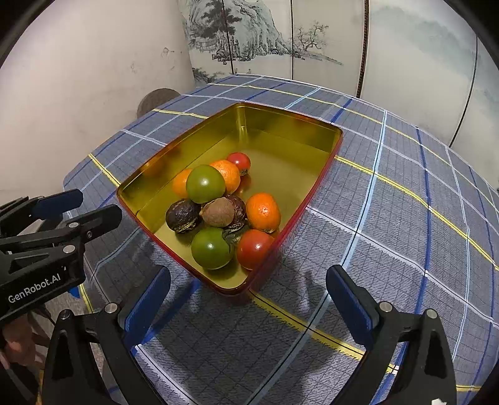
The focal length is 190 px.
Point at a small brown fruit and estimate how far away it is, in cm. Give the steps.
Pixel: (217, 212)
Opposite edges: (204, 221), (233, 206)
Apparent span = √((233 − 204)² + (221 − 206)²) = 33 px
Actual span ≈ 2.7 cm
Depth = focal length × actual span ÷ apparent span = 190 × 2.7 ÷ 33 = 15.5 cm
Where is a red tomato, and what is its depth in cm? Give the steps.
Pixel: (253, 245)
Opposite edges: (244, 267), (261, 231)
Apparent span = √((261 − 244)² + (267 − 231)²) = 40 px
Actual span ≈ 3.3 cm
Depth = focal length × actual span ÷ apparent span = 190 × 3.3 ÷ 40 = 15.7 cm
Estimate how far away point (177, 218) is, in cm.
17.4
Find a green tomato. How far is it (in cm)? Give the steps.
Pixel: (210, 249)
Opposite edges: (199, 231), (222, 266)
Apparent span = √((222 − 199)² + (266 − 231)²) = 42 px
Actual span ≈ 3.6 cm
Depth = focal length × actual span ÷ apparent span = 190 × 3.6 ÷ 42 = 16.3 cm
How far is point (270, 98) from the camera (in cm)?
40.4
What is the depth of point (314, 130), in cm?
24.1
